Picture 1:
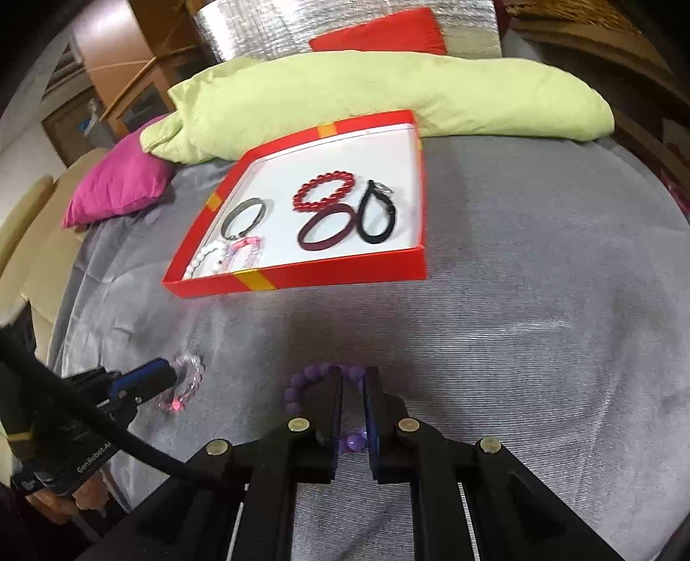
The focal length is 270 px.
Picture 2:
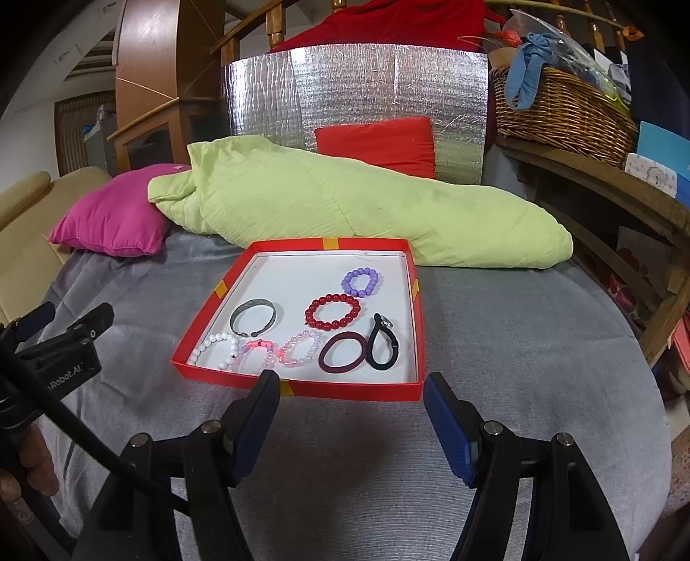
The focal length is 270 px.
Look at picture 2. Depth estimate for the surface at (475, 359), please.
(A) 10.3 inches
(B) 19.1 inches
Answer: (A) 10.3 inches
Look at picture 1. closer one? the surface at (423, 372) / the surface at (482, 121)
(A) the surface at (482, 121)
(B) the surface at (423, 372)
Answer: (B) the surface at (423, 372)
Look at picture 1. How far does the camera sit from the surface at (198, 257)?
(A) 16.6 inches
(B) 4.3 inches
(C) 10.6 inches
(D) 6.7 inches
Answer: (C) 10.6 inches
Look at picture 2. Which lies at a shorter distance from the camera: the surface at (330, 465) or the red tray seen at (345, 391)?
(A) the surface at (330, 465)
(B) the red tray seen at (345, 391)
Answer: (A) the surface at (330, 465)
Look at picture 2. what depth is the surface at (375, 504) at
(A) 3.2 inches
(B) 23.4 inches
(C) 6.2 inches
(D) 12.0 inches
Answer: (C) 6.2 inches
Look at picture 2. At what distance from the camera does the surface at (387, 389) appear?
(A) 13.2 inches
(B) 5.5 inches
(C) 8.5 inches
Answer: (C) 8.5 inches
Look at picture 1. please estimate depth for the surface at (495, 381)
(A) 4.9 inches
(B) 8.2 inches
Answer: (A) 4.9 inches
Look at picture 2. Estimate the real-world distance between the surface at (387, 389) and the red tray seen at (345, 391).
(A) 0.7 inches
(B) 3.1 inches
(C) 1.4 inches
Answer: (C) 1.4 inches
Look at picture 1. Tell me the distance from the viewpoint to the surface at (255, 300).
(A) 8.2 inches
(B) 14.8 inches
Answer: (A) 8.2 inches
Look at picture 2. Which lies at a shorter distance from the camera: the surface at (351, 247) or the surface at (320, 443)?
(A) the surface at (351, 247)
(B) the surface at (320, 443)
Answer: (B) the surface at (320, 443)
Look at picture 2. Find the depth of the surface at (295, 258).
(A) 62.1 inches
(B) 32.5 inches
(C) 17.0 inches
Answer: (C) 17.0 inches
